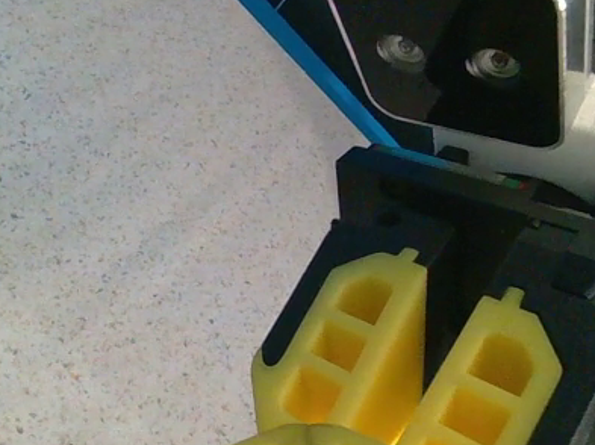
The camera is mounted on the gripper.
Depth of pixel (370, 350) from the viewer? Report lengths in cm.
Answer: 11.8 centimetres, roughly.
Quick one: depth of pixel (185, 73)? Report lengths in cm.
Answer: It's 53.7 centimetres away.
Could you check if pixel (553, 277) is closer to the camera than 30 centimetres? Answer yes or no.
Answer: yes
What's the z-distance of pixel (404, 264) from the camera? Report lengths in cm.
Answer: Somewhere near 12.7 centimetres.
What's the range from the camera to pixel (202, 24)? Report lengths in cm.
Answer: 59.4 centimetres from the camera.
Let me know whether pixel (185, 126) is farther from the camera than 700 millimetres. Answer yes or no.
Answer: no
